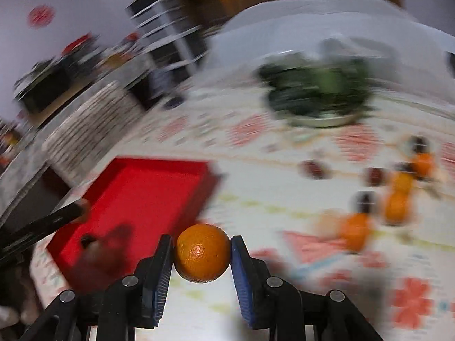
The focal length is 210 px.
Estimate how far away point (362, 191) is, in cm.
18.7
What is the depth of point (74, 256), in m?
0.299
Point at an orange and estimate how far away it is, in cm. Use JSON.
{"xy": [203, 250], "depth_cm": 10.5}
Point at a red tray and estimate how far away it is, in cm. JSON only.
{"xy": [140, 200], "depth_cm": 32.5}
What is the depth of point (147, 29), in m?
1.222
